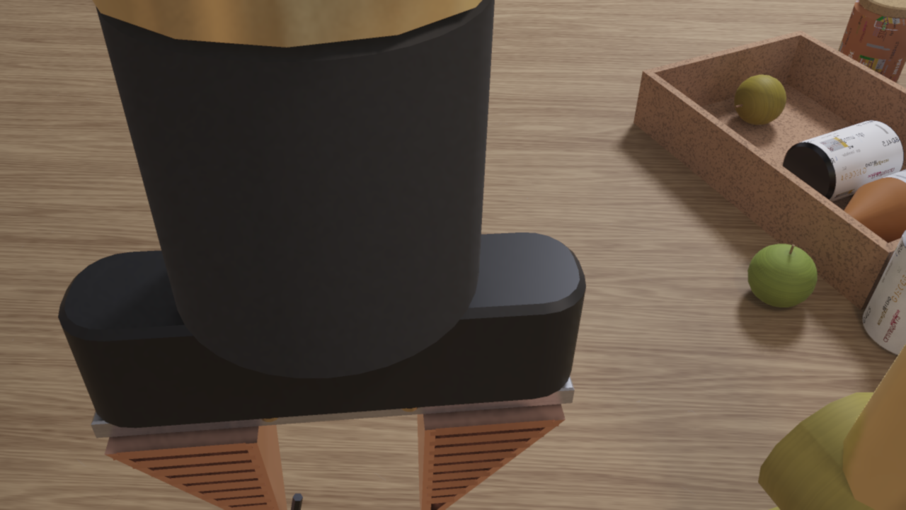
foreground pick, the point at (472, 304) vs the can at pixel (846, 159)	The point at (472, 304).
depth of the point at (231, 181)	12.4 centimeters.
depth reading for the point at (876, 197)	79.6 centimeters.
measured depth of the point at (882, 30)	102.8 centimeters.
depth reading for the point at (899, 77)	110.9 centimeters.
